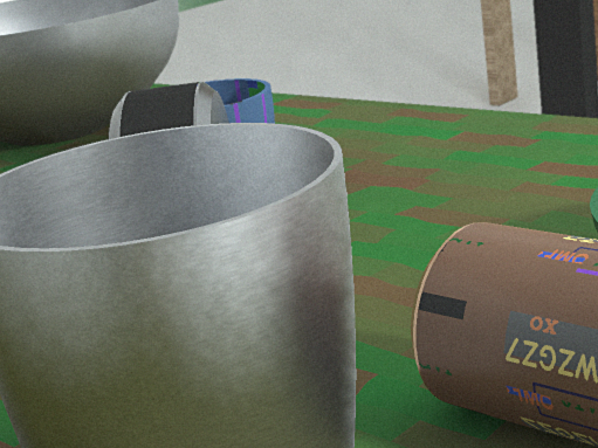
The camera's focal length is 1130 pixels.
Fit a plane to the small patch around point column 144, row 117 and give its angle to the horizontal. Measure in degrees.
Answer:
26
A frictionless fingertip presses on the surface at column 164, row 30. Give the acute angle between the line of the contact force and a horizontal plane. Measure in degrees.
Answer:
10
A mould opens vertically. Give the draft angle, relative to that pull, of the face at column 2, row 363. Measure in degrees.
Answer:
4
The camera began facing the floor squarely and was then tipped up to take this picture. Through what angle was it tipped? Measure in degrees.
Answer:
71
